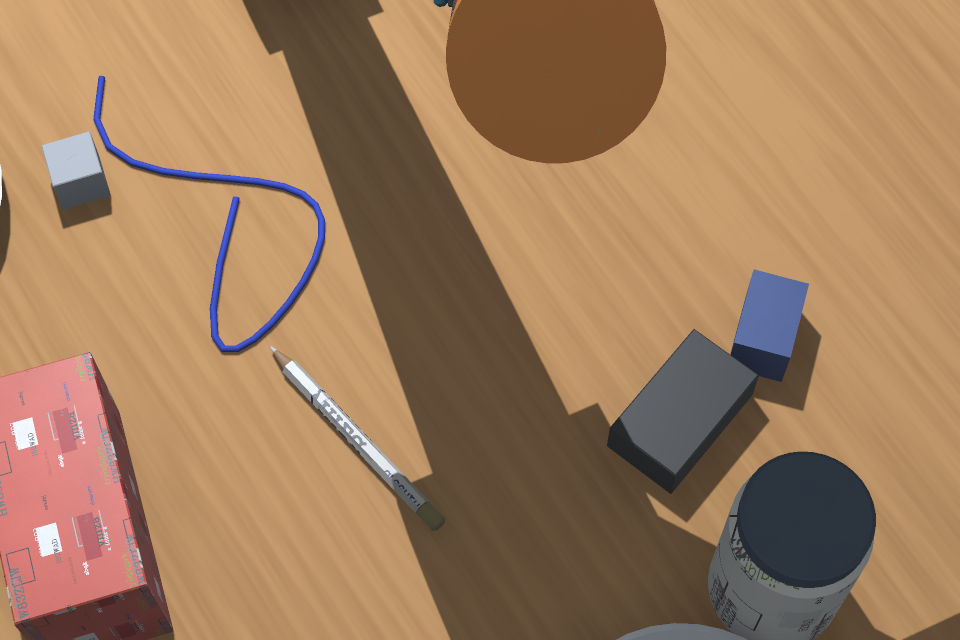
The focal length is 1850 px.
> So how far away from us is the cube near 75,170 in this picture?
977 mm.
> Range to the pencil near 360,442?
932 mm.
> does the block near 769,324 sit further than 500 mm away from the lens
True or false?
True.
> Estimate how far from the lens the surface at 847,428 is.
943 mm.
